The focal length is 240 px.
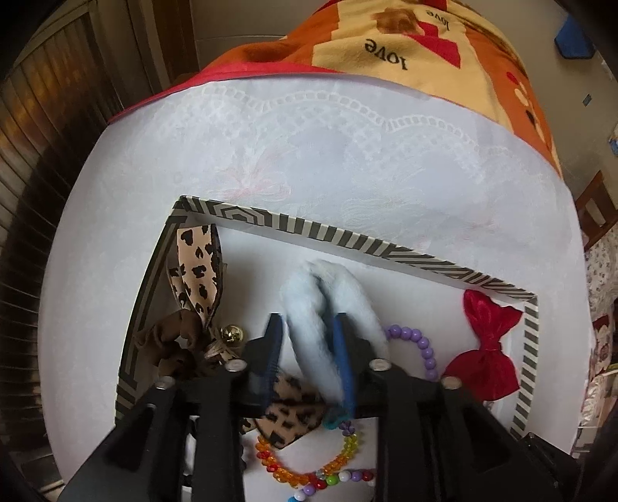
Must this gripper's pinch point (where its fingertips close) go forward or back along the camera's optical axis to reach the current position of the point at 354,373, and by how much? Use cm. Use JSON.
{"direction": "back", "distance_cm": 5.4}

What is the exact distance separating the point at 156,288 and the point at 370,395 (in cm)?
13.8

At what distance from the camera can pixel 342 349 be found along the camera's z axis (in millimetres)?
91

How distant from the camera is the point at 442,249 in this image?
0.187m

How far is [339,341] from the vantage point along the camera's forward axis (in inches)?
3.83

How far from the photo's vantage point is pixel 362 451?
0.130 m

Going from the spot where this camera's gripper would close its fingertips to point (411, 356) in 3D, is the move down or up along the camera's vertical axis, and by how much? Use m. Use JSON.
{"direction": "down", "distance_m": 0.040}

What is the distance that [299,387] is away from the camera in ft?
0.356

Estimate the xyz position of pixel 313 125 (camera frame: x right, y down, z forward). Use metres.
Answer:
(0.003, -0.109, 0.172)

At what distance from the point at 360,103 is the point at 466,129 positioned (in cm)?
11.6

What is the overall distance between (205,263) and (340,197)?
0.107 metres

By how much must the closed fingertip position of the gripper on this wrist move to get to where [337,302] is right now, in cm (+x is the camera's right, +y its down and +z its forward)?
(1.5, -1.2, -0.6)

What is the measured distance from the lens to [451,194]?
0.594ft

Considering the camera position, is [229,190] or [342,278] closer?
[342,278]

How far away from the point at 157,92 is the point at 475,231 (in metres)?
0.623

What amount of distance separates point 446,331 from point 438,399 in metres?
0.130

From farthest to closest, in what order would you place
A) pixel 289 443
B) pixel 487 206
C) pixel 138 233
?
pixel 487 206, pixel 138 233, pixel 289 443

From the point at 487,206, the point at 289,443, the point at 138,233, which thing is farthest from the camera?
the point at 487,206

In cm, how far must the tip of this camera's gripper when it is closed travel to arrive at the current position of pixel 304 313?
1.5

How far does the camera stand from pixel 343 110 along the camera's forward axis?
0.568 feet

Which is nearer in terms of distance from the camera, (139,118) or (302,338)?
(302,338)

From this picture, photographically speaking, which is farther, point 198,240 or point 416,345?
point 416,345

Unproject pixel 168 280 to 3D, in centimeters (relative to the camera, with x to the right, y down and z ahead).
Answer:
(-9.7, 1.5, 14.3)

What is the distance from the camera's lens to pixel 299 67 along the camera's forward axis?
16.6cm

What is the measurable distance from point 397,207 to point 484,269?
12.0 cm

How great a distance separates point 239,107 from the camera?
0.543ft

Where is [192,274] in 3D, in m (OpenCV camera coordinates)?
(-0.066, 0.009, 0.124)
